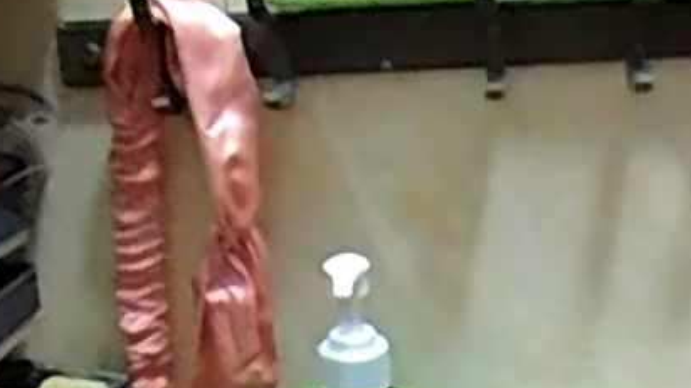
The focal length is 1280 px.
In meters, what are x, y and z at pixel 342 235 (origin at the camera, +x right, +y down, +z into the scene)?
(-0.001, 0.019, 0.574)

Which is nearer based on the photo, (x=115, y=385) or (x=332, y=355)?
(x=332, y=355)

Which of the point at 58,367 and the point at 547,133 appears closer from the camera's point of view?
the point at 547,133

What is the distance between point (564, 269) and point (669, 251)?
0.050 meters

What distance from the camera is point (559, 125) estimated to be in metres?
0.565

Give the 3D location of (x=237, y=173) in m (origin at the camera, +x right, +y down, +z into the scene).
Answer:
(-0.046, -0.009, 0.553)

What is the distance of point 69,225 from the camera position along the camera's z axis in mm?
608

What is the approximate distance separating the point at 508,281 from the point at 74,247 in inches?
8.09

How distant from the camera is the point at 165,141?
1.907 feet

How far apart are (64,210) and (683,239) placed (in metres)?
0.288

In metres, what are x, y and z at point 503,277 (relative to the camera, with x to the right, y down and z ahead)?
(0.074, 0.040, 0.596)

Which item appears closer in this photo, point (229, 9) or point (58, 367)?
point (229, 9)

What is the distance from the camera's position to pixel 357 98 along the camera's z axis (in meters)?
0.561

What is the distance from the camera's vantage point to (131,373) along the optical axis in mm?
612

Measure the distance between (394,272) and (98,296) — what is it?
0.152 m

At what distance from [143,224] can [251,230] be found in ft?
0.212

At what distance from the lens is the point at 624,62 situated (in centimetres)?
55.5

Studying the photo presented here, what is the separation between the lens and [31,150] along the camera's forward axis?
583mm

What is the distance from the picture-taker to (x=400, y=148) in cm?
57.0

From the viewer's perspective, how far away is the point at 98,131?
60.7 cm

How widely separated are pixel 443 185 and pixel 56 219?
180mm
